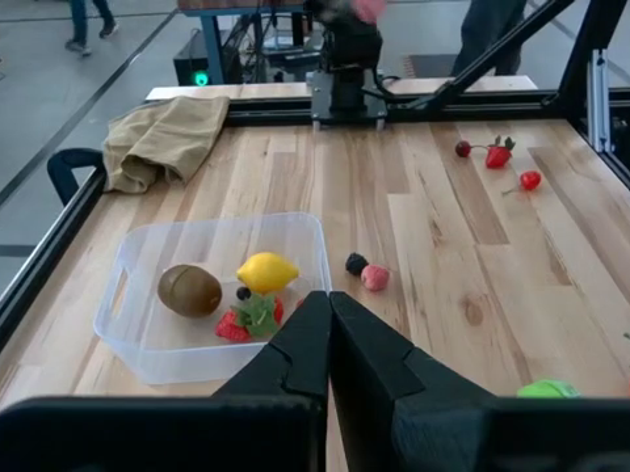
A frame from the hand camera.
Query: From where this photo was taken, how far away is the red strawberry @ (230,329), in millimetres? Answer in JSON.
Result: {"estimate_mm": 412}
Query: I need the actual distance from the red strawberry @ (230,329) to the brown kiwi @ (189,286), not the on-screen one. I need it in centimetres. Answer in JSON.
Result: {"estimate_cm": 5.9}
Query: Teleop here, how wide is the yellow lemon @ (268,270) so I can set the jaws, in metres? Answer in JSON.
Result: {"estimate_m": 0.046}
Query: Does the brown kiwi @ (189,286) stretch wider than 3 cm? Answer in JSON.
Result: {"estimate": true}
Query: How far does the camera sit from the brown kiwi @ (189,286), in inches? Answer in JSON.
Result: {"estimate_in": 16.5}
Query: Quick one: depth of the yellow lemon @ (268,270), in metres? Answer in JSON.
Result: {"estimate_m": 0.429}
